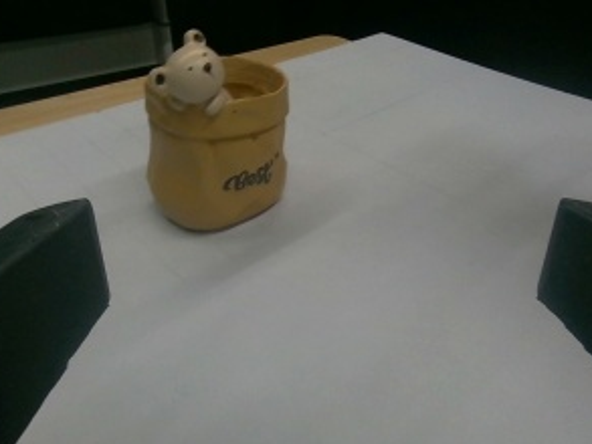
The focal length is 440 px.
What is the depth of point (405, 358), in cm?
20.0
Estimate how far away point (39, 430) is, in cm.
16.4
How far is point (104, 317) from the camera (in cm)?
20.7
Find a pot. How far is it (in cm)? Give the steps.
Location: (219, 142)
Edges: (216, 53), (216, 231)
Size in pixels = 231 - 53 = 178 px
Real size: about 9.6 cm
Distance = focal length * real size / size in pixels = 440 * 9.6 / 178 = 23.7 cm
